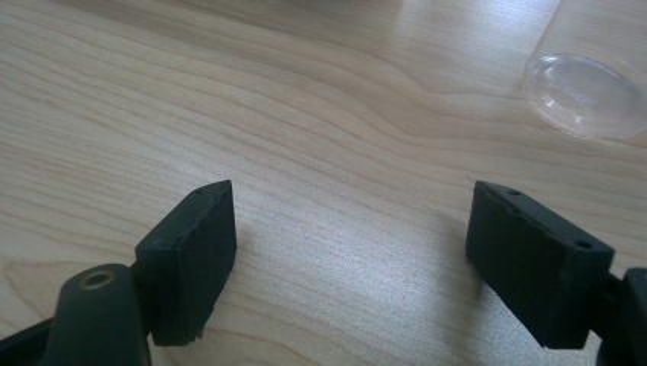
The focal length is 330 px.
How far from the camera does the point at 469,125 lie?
0.422 ft

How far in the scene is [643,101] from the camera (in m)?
0.13

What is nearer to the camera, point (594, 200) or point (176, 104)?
point (594, 200)

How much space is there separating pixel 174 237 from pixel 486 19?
171 mm

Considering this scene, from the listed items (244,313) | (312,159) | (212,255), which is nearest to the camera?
(212,255)

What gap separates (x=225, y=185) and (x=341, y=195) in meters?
0.04

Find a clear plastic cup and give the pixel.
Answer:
(586, 84)

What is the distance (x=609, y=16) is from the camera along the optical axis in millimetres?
160

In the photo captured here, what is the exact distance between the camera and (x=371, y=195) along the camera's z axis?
11.4cm

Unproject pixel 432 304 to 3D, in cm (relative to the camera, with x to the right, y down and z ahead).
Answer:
(3.2, 3.6, 9.7)

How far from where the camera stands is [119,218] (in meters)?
0.11

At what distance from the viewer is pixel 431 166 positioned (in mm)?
120

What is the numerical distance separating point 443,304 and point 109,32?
0.18m

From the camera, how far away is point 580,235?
0.06 m

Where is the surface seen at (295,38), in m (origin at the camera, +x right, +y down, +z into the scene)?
(-0.013, -0.067, 0.154)

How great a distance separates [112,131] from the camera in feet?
0.42

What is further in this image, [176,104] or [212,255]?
[176,104]

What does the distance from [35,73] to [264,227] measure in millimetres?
129
